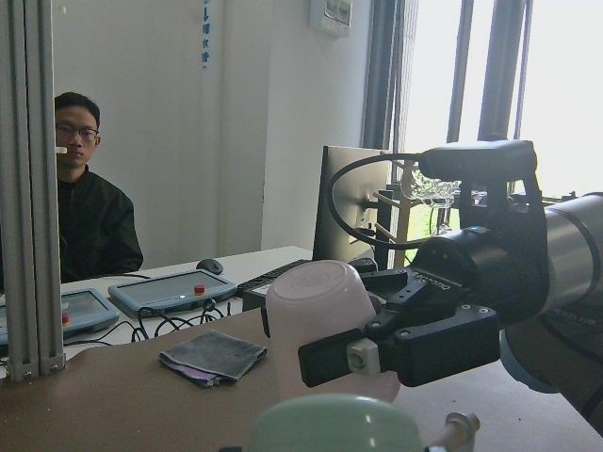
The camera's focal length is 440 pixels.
closer one? the spot at column 82, row 435 / the spot at column 558, row 289
Answer in JSON.
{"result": "spot at column 558, row 289"}
How far from the spot at column 554, row 209 is the spot at column 82, row 435 in centimeters? Roughly is fine. Answer in JSON.
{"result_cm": 53}
If you measured straight from the spot at column 438, row 237 to the spot at column 386, row 287 with a ruler, what would you get in centimeters? Roughly is fine. Answer in JSON.
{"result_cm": 5}
Estimate the real-world distance between the spot at column 370, row 282 and the spot at column 558, row 289. I need it in centimeters. Roughly is fine. Answer in JSON.
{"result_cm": 12}
What's the range from the camera to the spot at column 438, row 237 in centimeters? Roughly is fine. Answer in JSON.
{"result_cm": 30}
What distance separates the spot at column 554, row 209 from the camera in centimeters? Roughly is fine. Answer in JSON.
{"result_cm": 31}
depth of the spot at column 370, row 282
I need it in centimeters. Roughly is fine. Answer in JSON.
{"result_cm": 30}
